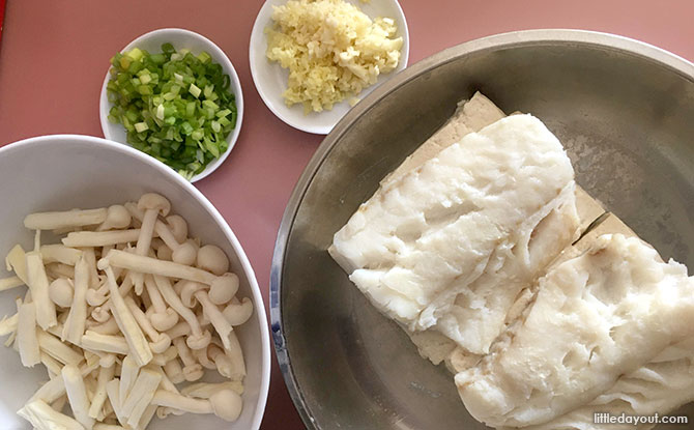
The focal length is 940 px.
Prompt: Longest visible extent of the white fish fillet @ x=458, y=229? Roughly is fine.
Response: ~120 millimetres

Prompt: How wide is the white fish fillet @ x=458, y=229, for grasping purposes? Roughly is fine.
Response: ~80 millimetres

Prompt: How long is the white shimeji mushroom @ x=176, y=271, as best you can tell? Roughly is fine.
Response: ~70 millimetres

